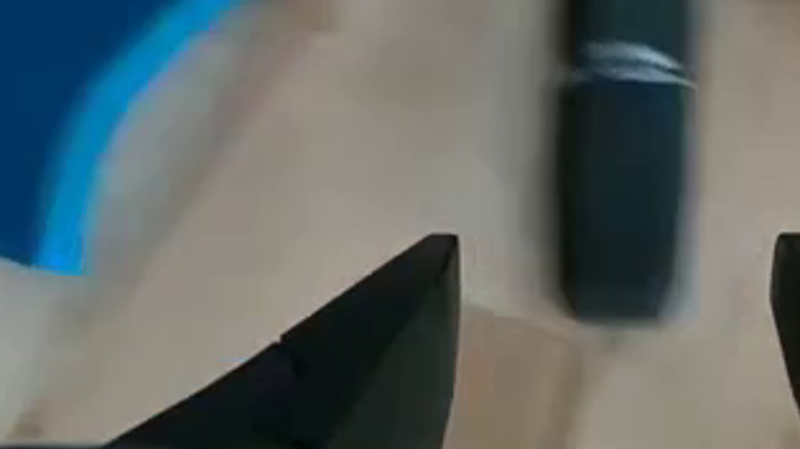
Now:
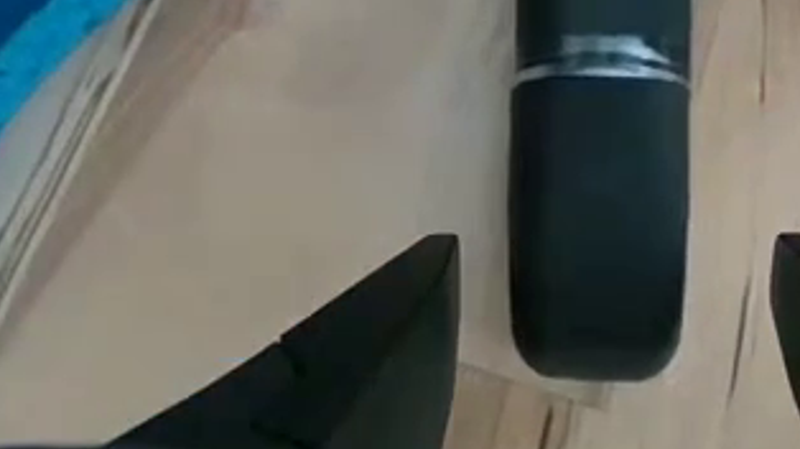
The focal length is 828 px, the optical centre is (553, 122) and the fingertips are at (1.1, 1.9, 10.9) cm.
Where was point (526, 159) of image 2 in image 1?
[566, 145]
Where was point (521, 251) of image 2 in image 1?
[562, 219]
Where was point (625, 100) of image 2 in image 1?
[647, 100]
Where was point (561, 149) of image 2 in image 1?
[594, 138]
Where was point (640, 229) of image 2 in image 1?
[659, 206]
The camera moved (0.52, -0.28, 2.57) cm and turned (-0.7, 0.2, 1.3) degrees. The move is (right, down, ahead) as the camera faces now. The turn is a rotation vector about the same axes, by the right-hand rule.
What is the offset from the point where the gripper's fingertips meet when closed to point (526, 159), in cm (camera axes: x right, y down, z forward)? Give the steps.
Match in image 1: (566, 145)
Lens distortion: small
Without the rotation = (566, 145) rotated by (0.7, -0.2, -1.3) degrees = (564, 135)
Disparity in x = 564 - 526 = 38 px
Pixels from centre = 564 - 553 = 11 px
Depth = (focal length * move right - pixels from centre * move ahead) / disparity = (828 * 0.52 - 11 * 2.57) / 38 = (430.56 - 28.27) / 38 = 402.29 / 38 = 10.6 cm
Right of the camera = (x - centre x) * depth / focal length = (526 - 553) * 10.6 / 828 = -0.3 cm
Down from the camera = (y - centre y) * depth / focal length = (159 - 122) * 10.6 / 828 = 0.5 cm
From the fingertips = (right, down, depth) - fingertips = (-0.3, 0.5, 10.6) - (1.1, 1.9, 10.9) = (-1.4, -1.4, -0.3) cm
Would closing now pinch that exact spot? maybe
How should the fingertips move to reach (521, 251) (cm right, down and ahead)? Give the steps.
Match in image 1: (562, 219)
Lens distortion: small
Without the rotation = (562, 219) rotated by (0.7, -0.2, -1.3) degrees = (561, 209)
Disparity in y = 209 - 251 = -42 px
Pixels from centre = 209 - 122 = 87 px
Depth = (focal length * move down - pixels from centre * move ahead) / disparity = (828 * (-0.28) - 87 * 2.57) / (-42) = (-231.84 - 223.59) / (-42) = -455.43 / (-42) = 10.8 cm
Right of the camera = (x - centre x) * depth / focal length = (521 - 553) * 10.8 / 828 = -0.4 cm
Down from the camera = (y - centre y) * depth / focal length = (251 - 122) * 10.8 / 828 = 1.7 cm
From the fingertips = (right, down, depth) - fingertips = (-0.4, 1.7, 10.8) - (1.1, 1.9, 10.9) = (-1.5, -0.2, -0.1) cm
Would closing now pinch that exact spot? yes
